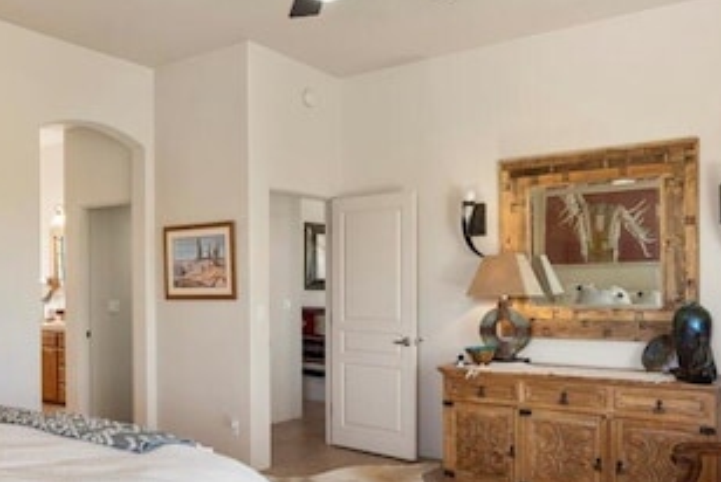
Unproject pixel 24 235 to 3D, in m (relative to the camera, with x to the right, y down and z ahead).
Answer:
(-2.25, -0.04, 4.40)

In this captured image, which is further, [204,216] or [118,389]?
[118,389]

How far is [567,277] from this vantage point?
472cm

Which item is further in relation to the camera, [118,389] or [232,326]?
[118,389]

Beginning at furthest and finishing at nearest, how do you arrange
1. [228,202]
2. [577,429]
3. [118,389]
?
[118,389]
[228,202]
[577,429]

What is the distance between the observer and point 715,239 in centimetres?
429

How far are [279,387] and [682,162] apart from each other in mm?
4090

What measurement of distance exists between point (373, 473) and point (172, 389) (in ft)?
5.50

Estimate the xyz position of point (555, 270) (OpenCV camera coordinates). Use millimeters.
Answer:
(1309, 206, 4767)

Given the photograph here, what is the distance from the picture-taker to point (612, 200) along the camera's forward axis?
4.61m

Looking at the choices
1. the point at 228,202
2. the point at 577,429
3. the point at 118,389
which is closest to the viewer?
the point at 577,429

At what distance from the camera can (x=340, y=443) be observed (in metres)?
5.56

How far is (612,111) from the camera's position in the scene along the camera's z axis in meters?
4.64

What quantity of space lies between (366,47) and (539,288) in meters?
2.11

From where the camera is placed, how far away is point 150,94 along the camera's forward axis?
17.6ft

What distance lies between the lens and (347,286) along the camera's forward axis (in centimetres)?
554

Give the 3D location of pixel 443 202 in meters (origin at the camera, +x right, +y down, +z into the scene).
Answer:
(0.61, -0.29, 5.29)

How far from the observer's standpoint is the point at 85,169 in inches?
237

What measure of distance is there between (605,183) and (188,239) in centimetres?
296

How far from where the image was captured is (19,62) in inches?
175

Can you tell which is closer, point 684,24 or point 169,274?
point 684,24

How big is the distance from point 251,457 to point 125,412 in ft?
6.98

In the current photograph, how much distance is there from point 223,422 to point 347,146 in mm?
2458
